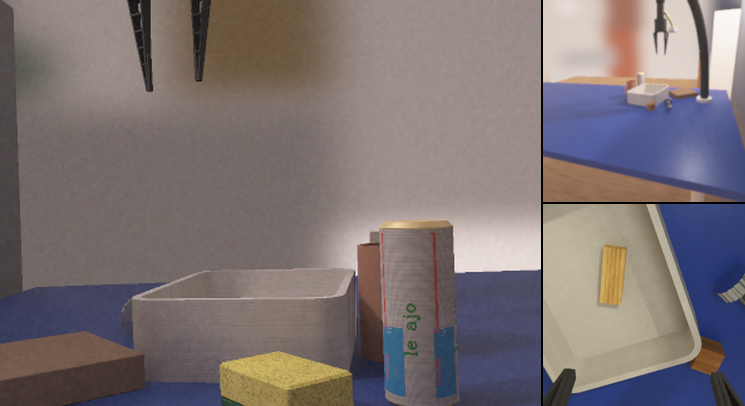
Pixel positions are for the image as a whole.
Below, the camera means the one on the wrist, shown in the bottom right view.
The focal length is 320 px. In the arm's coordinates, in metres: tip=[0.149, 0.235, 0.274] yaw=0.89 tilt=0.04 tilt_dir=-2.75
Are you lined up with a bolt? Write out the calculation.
Bolt: pixel (739, 288)
Spot straight below the gripper: (654, 239)
Error right in the image ≈ 0.101 m
Error up in the image ≈ -0.043 m
Image right, in the arm's axes = (cos(yaw), sin(yaw)) = (cos(0.89), sin(0.89)) = (0.629, 0.777)
Image up, in the arm's axes = (-sin(yaw), cos(yaw)) = (-0.777, 0.629)
Move = error right · image right + error up · image up = 0.101 · (0.629, 0.777) + (-0.043) · (-0.777, 0.629) = (0.097, 0.051) m
Target = tip + move = (0.149, 0.235) + (0.097, 0.051) = (0.246, 0.286) m
Length of the move = √(0.097² + 0.051²) = 0.110 m
Lined up (within 0.02 m)? 0.110 ≥ 0.02, so no
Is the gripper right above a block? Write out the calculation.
Block: pixel (612, 274)
Spot straight below the gripper: (654, 239)
Error right in the image ≈ -0.051 m
Error up in the image ≈ -0.042 m
Image right, in the arm's axes = (cos(yaw), sin(yaw)) = (cos(0.89), sin(0.89)) = (0.629, 0.777)
Image up, in the arm's axes = (-sin(yaw), cos(yaw)) = (-0.777, 0.629)
Move = error right · image right + error up · image up = -0.051 · (0.629, 0.777) + (-0.042) · (-0.777, 0.629) = (0.001, -0.066) m
Target = tip + move = (0.149, 0.235) + (0.001, -0.066) = (0.150, 0.169) m
Length of the move = √(0.001² + (-0.066)²) = 0.066 m
Lined up (within 0.02 m)? 0.066 ≥ 0.02, so no
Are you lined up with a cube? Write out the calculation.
Cube: pixel (708, 356)
Spot straight below the gripper: (654, 239)
Error right in the image ≈ 0.077 m
Error up in the image ≈ -0.146 m
Image right, in the arm's axes = (cos(yaw), sin(yaw)) = (cos(0.89), sin(0.89)) = (0.629, 0.777)
Image up, in the arm's axes = (-sin(yaw), cos(yaw)) = (-0.777, 0.629)
Move = error right · image right + error up · image up = 0.077 · (0.629, 0.777) + (-0.146) · (-0.777, 0.629) = (0.162, -0.032) m
Target = tip + move = (0.149, 0.235) + (0.162, -0.032) = (0.311, 0.203) m
Length of the move = √(0.162² + (-0.032)²) = 0.165 m
Lined up (within 0.02 m)? 0.165 ≥ 0.02, so no
